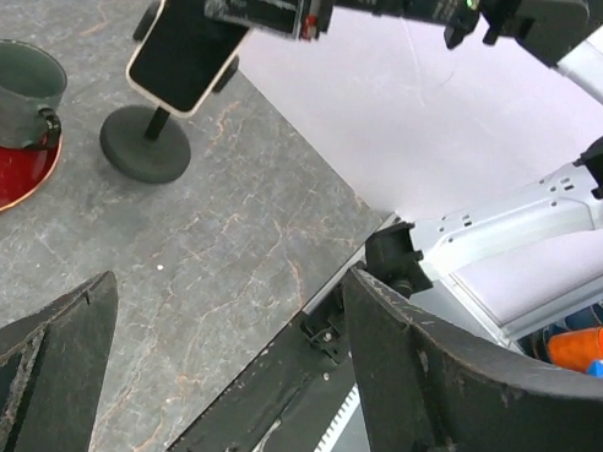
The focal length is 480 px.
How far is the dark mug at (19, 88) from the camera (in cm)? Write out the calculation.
Actual span ≈ 11.8 cm
Opposite edges: (14, 149), (24, 42)
Span in the image = √((24 − 14)² + (149 − 42)²) = 107 px
Distance = focal length × actual span / span in the image = 480 × 11.8 / 107 = 52.9 cm
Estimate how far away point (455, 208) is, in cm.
85.0
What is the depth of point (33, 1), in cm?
73.4
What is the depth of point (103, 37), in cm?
77.3
